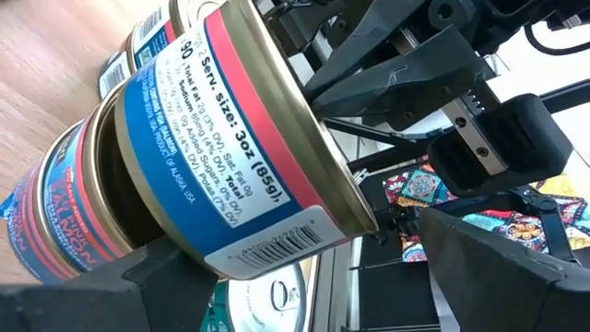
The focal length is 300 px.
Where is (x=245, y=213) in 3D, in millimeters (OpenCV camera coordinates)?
(-13, 11, 75)

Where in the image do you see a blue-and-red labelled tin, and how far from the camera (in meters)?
[221,138], 0.072 meters

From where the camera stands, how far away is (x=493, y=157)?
0.164 m

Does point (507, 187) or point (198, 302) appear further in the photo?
point (507, 187)

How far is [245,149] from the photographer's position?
7.1cm

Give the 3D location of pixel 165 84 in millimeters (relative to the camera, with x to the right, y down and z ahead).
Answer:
(-35, -22, 78)

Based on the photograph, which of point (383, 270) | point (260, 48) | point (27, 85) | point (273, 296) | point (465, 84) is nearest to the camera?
point (260, 48)

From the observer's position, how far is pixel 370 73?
0.377ft

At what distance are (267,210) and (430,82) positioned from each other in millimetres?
99

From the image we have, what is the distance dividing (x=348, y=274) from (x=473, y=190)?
258.0 centimetres

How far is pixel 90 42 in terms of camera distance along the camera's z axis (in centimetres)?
32.5

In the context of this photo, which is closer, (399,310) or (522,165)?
(522,165)

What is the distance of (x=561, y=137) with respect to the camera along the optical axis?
15.3cm

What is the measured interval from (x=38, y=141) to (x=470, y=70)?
0.331 m

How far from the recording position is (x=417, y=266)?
2399mm

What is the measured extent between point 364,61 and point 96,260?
126mm

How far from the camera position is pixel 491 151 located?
0.538 ft

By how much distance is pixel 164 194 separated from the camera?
2.96 inches
